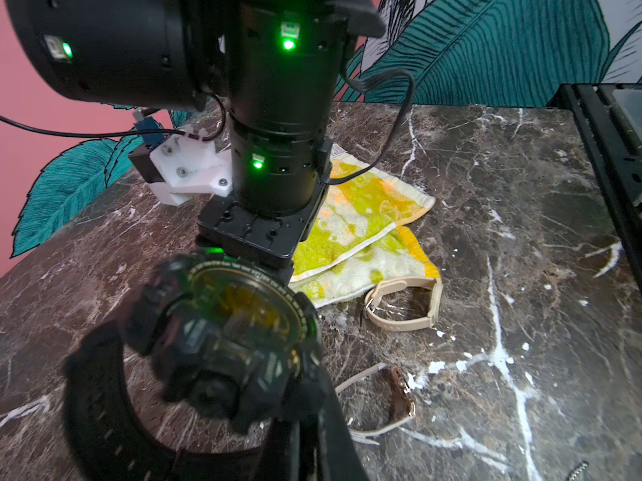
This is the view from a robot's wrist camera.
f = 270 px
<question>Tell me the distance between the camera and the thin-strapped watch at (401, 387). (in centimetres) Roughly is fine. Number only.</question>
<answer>22</answer>
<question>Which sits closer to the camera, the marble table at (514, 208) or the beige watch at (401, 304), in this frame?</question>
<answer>beige watch</answer>
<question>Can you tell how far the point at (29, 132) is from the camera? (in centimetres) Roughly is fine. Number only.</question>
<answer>39</answer>
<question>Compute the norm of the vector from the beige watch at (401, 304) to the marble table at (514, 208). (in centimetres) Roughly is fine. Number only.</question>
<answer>19</answer>
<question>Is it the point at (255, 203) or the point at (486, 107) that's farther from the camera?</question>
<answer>point at (486, 107)</answer>
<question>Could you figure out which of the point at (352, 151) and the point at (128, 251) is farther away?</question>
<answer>point at (352, 151)</answer>
